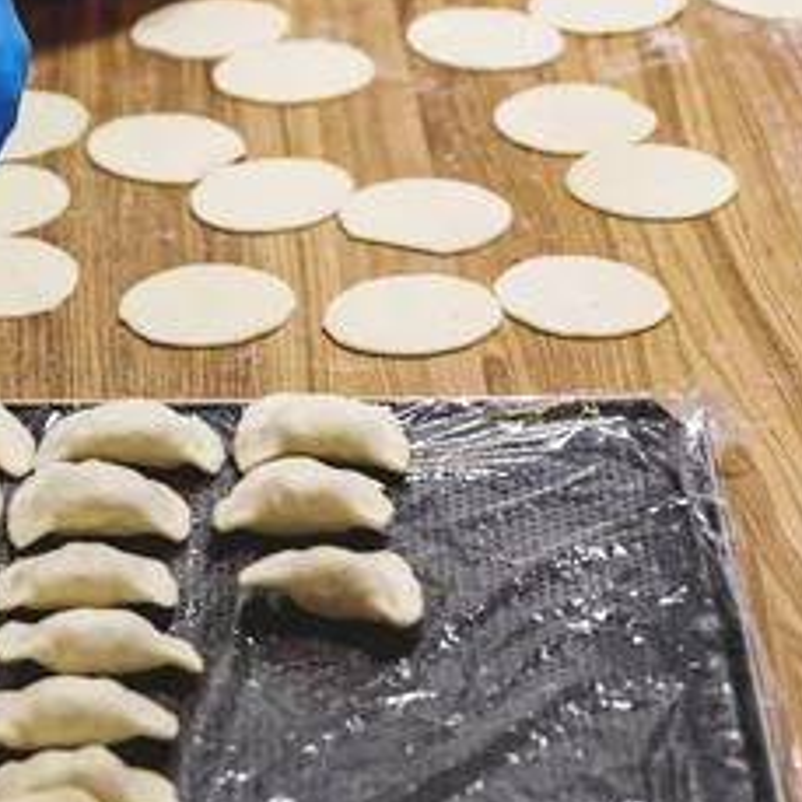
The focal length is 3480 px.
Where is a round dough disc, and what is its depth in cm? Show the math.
Location: (411, 313)
Opposite edges: (323, 320), (502, 313)
Span in pixels = sqrt((502 - 323)**2 + (320 - 313)**2) = 179 px
Actual span ~ 9.0 cm
Depth = focal length * actual span / span in pixels = 3480 * 9.0 / 179 = 175.0 cm
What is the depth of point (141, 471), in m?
1.636
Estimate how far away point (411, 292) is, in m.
1.764
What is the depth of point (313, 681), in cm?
152.4
